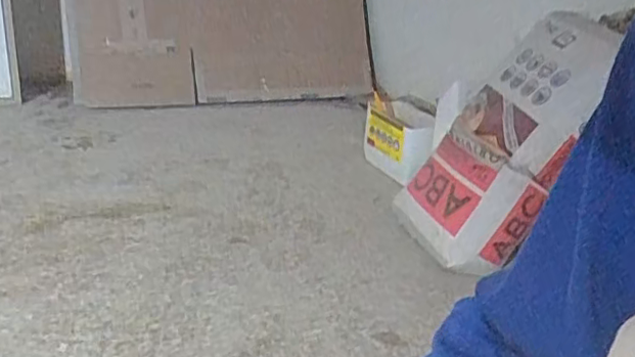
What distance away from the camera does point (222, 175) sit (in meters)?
1.493

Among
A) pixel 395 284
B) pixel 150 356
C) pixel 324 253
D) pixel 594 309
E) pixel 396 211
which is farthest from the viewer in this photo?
pixel 396 211

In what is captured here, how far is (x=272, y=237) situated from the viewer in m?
1.222

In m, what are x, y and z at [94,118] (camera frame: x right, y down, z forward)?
(-0.630, -0.171, 1.822)

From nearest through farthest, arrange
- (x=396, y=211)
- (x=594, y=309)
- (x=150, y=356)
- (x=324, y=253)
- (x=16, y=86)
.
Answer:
(x=594, y=309)
(x=150, y=356)
(x=324, y=253)
(x=396, y=211)
(x=16, y=86)

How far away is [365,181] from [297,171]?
0.732 feet

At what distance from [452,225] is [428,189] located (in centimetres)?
11.6

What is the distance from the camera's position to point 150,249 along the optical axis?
1158 mm

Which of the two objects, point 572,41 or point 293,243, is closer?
point 572,41

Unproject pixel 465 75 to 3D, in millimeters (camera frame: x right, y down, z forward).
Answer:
(317, -220, 1357)

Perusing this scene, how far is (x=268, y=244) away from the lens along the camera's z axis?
3.914ft

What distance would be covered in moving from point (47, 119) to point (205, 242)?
80.6 centimetres

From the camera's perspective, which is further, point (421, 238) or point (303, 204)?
point (303, 204)

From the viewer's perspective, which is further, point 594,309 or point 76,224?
point 76,224

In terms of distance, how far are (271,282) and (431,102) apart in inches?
40.92

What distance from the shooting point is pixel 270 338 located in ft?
3.039

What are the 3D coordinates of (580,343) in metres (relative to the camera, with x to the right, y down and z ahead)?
(0.155, 0.097, 0.373)

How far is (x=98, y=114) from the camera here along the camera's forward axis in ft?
6.052

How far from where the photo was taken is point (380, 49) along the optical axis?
7.417 ft

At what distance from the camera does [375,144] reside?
150.6 centimetres

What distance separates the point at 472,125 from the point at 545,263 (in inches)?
32.15

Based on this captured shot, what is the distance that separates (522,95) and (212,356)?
2.205ft

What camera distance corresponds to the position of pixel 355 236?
1.249 m
